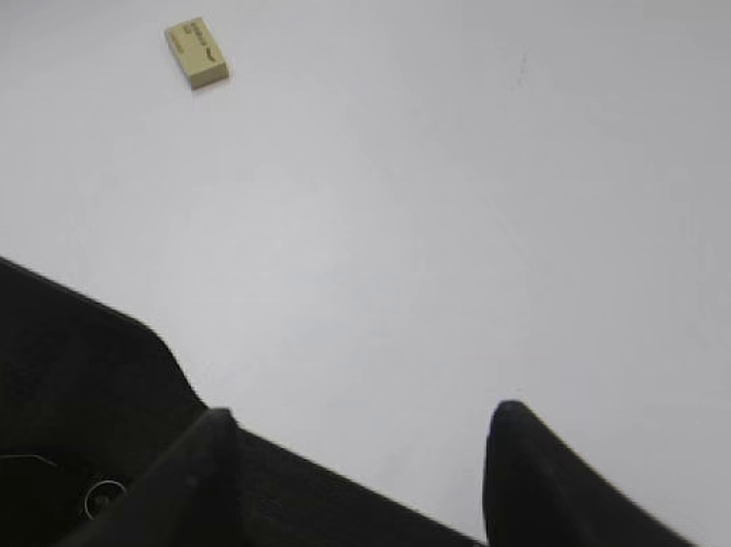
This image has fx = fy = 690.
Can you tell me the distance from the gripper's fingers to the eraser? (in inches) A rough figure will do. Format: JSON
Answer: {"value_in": 12}
